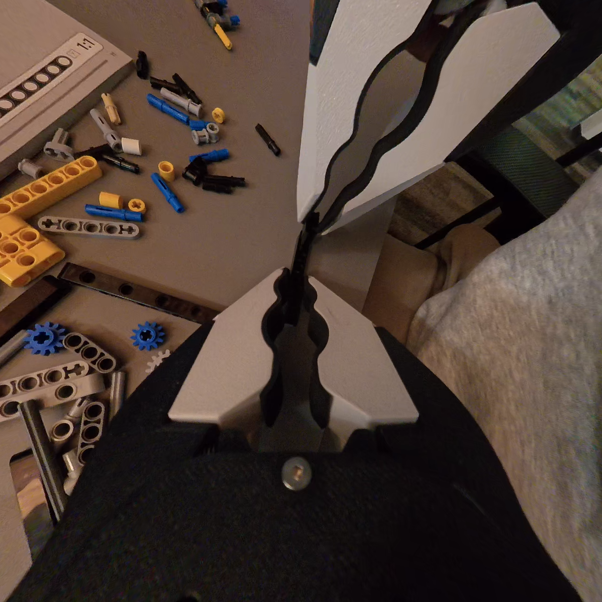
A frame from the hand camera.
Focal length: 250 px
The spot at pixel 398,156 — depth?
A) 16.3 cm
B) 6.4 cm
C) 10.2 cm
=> C)
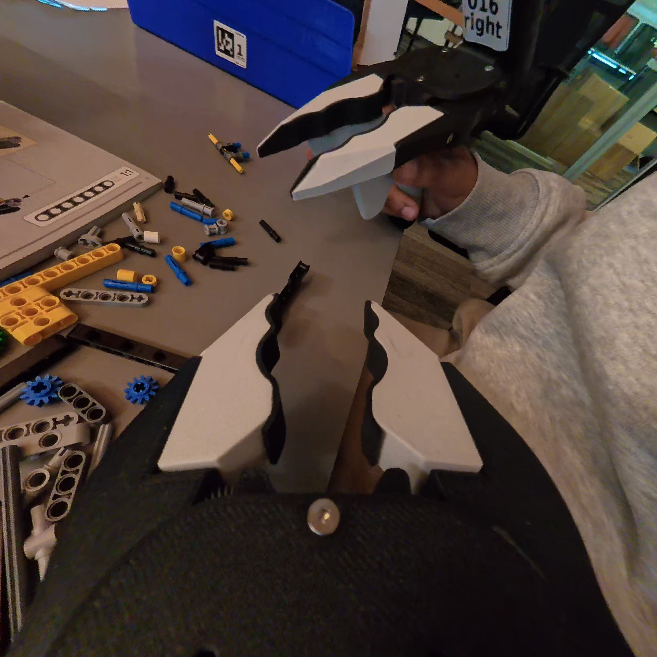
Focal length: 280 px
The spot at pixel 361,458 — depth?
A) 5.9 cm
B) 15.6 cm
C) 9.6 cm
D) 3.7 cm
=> B)
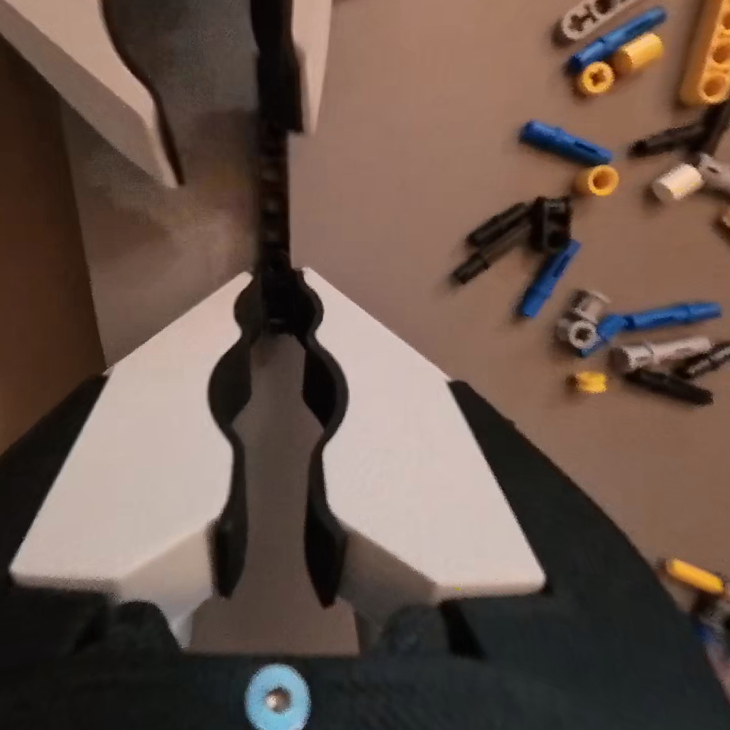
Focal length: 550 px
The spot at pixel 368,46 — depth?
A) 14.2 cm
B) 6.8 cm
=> A)
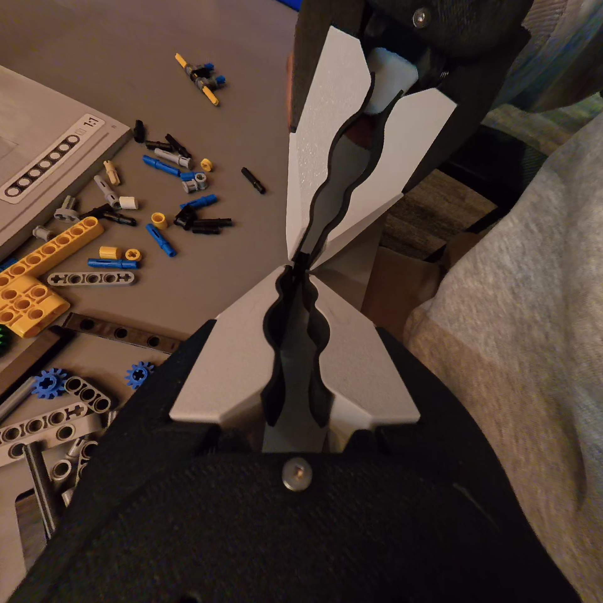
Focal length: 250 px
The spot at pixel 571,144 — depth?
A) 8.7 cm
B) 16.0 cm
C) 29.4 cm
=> B)
